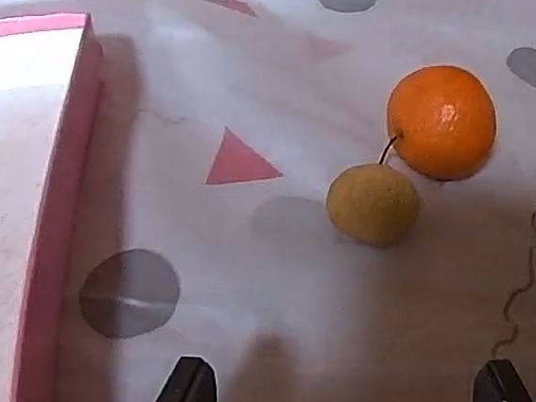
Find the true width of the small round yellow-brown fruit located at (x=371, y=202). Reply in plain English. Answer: Around 1.1 inches across.
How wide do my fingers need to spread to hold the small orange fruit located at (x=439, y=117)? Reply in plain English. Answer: About 1.5 inches across.
